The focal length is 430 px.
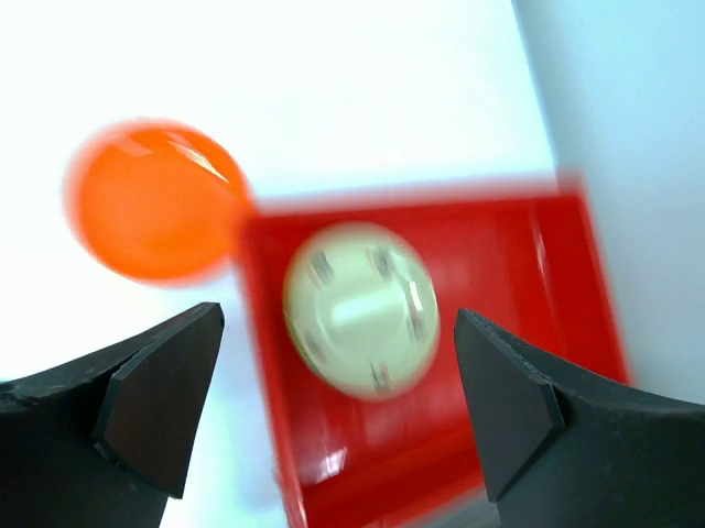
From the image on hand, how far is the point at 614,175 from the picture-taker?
2.063ft

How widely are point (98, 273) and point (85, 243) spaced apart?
0.089ft

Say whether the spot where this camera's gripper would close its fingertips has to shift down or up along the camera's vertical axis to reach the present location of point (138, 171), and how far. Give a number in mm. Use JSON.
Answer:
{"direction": "up", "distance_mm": 104}

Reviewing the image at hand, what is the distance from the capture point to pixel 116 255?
368mm

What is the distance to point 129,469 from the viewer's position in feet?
0.30

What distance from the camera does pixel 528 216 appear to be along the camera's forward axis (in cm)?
58.7

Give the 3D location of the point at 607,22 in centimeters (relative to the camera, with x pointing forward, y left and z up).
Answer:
(60.8, -36.3, 35.0)

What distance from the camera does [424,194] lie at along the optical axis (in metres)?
0.54

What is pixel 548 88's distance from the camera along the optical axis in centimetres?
70.4

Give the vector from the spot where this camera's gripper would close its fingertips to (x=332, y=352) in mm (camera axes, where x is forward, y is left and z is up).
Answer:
(259, 13, -63)

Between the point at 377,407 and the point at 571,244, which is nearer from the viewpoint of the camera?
the point at 377,407

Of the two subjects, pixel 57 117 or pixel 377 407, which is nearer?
pixel 57 117

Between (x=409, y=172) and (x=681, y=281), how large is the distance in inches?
15.49

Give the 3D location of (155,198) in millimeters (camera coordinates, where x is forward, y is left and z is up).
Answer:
(393, 179, 63)

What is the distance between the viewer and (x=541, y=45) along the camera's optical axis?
70.4cm

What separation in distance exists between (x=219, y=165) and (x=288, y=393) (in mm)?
230

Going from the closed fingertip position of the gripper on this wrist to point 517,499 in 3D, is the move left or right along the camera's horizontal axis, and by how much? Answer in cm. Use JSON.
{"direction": "right", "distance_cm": 4.1}

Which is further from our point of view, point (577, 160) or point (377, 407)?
point (577, 160)

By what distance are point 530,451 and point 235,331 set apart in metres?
0.36

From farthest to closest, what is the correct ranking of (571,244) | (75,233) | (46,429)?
(571,244), (75,233), (46,429)

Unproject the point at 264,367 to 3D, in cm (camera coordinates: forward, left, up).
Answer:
(35.1, 7.1, -8.1)

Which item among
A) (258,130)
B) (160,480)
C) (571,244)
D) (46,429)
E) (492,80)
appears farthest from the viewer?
(492,80)

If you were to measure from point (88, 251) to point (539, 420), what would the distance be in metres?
0.38

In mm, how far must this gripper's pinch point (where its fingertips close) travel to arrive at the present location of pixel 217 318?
41

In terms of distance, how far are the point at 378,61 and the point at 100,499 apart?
55.5 centimetres

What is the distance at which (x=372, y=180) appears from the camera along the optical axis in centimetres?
50.5

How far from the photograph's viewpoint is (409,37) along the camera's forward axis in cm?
56.8
